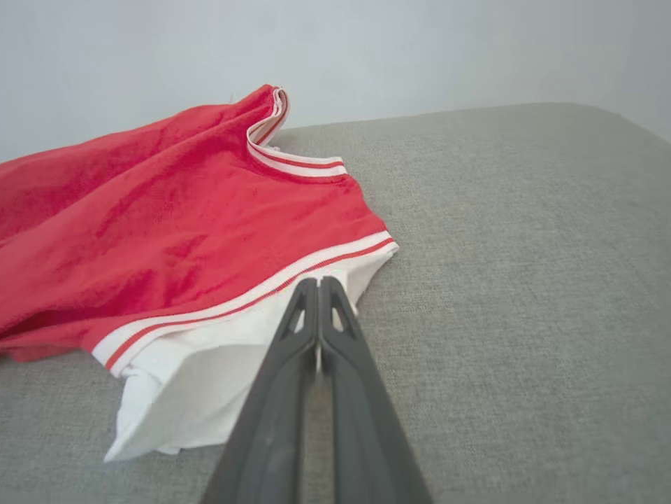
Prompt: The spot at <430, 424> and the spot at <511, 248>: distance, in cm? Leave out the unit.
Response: 11.8

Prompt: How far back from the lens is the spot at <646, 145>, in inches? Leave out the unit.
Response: 11.9

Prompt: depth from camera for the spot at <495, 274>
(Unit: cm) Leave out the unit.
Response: 18.9

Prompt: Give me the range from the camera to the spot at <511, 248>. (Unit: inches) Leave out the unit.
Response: 8.0

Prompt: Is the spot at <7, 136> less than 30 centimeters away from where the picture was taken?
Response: No

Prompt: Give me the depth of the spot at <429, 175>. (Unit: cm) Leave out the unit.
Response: 27.4

